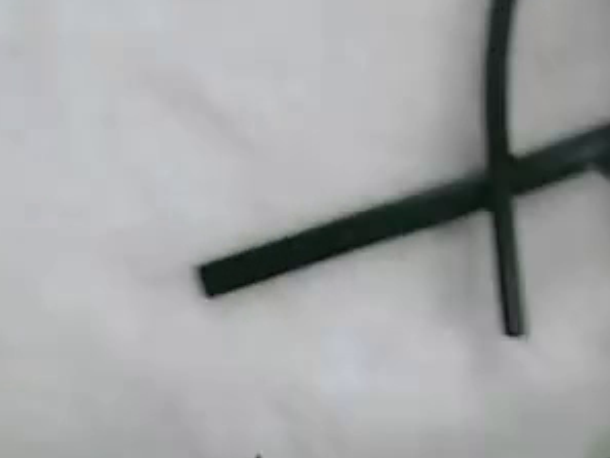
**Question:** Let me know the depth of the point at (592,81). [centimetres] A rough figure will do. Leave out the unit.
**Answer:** 12

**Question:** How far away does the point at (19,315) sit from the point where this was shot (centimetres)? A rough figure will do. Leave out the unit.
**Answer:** 13

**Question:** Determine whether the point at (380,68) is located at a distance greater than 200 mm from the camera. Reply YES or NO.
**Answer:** NO

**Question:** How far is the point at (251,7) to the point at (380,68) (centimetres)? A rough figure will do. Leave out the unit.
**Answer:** 2

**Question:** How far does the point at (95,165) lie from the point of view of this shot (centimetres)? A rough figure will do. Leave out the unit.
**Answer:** 12

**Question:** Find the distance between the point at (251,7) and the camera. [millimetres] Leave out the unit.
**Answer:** 117

